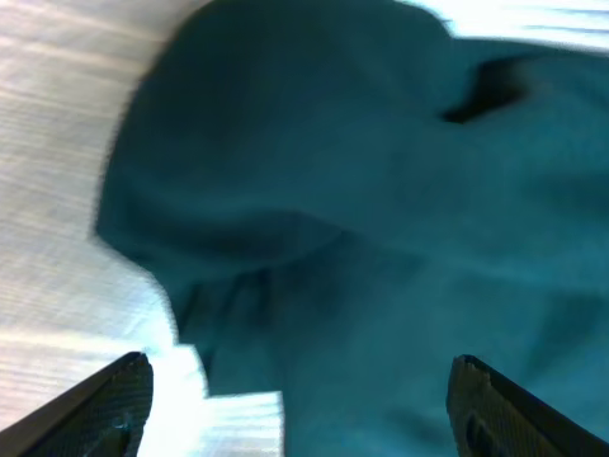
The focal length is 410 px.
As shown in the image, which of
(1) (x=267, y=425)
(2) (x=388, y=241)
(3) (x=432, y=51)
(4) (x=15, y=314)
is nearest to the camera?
(3) (x=432, y=51)

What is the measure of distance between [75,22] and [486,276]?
20.6cm

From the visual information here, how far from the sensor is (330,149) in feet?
0.543

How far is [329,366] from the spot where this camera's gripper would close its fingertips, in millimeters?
106

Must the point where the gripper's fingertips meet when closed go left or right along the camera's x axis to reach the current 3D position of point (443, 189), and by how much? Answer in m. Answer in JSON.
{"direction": "right", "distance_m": 0.061}

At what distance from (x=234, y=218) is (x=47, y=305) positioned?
12.4cm

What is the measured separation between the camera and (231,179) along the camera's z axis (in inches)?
6.36

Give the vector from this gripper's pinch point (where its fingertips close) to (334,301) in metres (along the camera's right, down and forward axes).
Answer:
(0.015, -0.001, 0.093)

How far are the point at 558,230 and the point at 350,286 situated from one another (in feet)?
0.317

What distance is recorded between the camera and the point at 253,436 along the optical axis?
0.261 metres

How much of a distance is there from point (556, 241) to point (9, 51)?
248mm

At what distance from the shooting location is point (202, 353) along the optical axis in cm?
21.2

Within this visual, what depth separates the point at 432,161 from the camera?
0.568ft

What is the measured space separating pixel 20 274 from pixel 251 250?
126mm

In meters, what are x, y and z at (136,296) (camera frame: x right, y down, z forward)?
(-0.088, 0.036, 0.215)

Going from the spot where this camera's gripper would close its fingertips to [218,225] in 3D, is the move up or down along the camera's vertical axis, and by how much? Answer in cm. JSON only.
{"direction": "up", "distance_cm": 3.5}

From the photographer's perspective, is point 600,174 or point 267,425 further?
point 267,425

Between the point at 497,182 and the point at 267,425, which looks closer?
the point at 497,182

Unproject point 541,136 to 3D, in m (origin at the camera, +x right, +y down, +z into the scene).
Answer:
(0.099, -0.038, 0.172)

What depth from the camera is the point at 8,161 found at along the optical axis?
18.4cm

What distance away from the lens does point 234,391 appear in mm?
224

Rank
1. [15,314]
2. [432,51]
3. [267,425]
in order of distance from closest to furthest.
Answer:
[432,51] < [15,314] < [267,425]

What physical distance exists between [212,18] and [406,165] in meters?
0.096

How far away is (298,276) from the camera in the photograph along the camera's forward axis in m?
0.188

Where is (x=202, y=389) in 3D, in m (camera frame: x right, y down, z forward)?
(-0.061, 0.095, 0.244)

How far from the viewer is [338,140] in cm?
16.5
